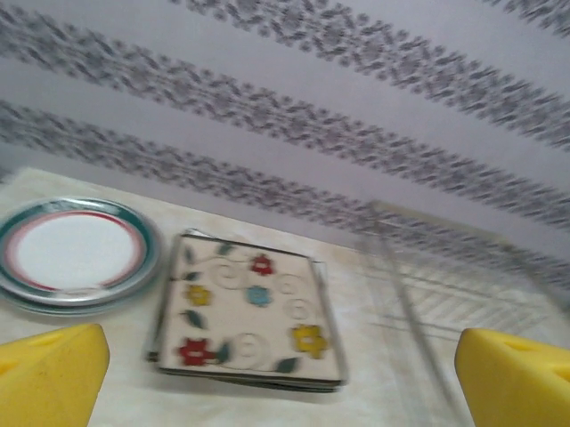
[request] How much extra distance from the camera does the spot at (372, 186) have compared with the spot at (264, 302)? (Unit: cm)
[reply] Approx. 15.8 centimetres.
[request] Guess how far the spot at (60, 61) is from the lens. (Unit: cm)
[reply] Approx. 47.3 centimetres.
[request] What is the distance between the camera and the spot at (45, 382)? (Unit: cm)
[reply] Approx. 7.2 centimetres.
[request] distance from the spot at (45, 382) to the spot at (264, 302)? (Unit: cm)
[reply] Approx. 39.0 centimetres.
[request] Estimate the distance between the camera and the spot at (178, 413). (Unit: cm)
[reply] Approx. 35.0 centimetres.
